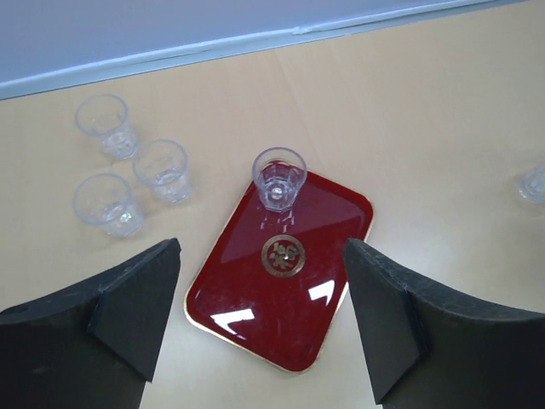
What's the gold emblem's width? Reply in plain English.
The physical width of the gold emblem comes out to 55 mm.
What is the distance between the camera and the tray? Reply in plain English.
From the lens, the tray is about 401 mm away.
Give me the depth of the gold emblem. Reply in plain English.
In camera coordinates, the gold emblem has a depth of 421 mm.
